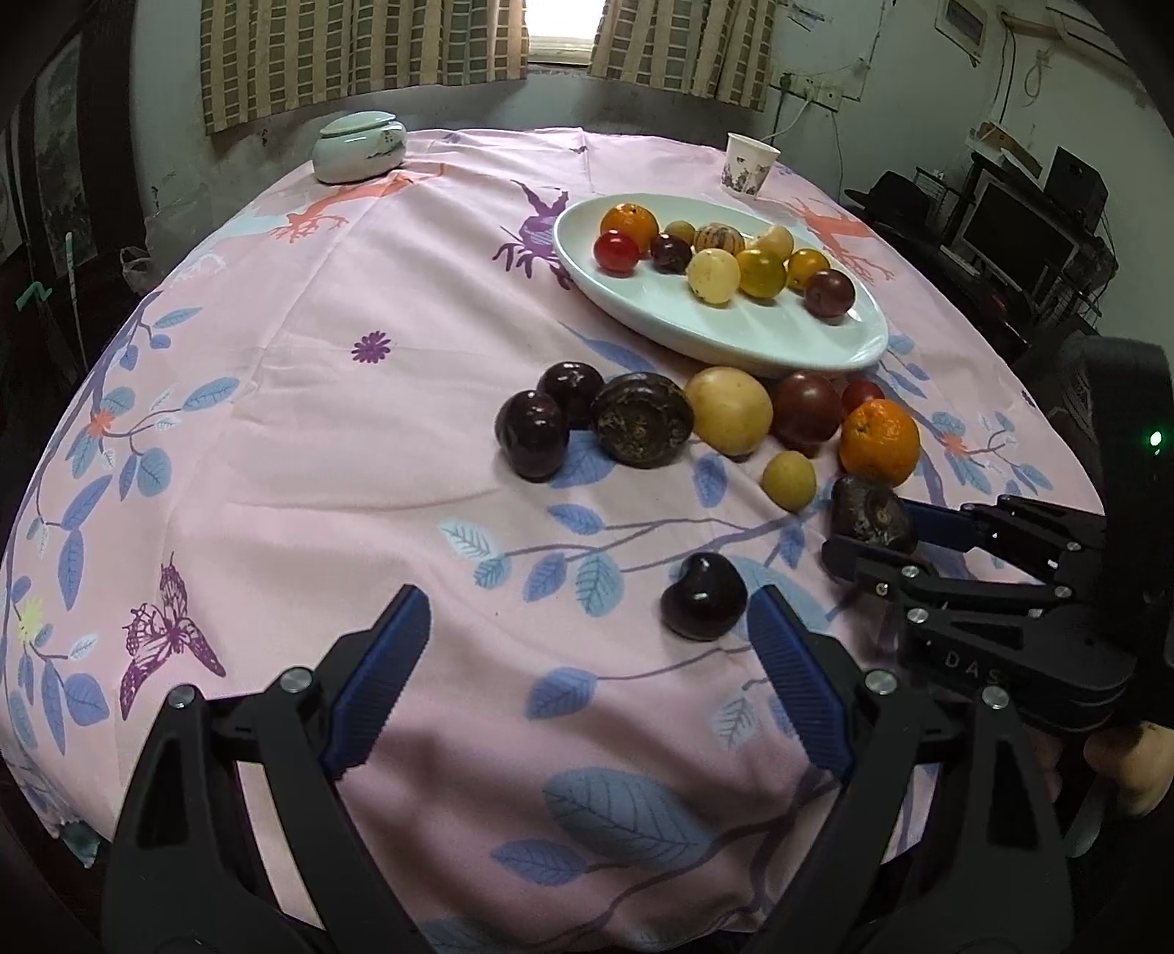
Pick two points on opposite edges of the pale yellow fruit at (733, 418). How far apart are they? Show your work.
Actual size ≈ 4.3 cm
Endpoints: (721, 367), (742, 455)
Size in the image = √((742 - 721)² + (455 - 367)²) = 90 px
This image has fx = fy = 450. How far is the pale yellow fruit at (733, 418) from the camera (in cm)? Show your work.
Distance = focal length · actual size / size in the image = 450 · 4.3 / 90 = 21.5 cm
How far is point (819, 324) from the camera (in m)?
0.298
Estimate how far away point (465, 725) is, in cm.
11.9
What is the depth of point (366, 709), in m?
0.072
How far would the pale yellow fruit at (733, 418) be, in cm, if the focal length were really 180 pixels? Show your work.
Distance = focal length · actual size / size in the image = 180 · 4.3 / 90 = 8.6 cm
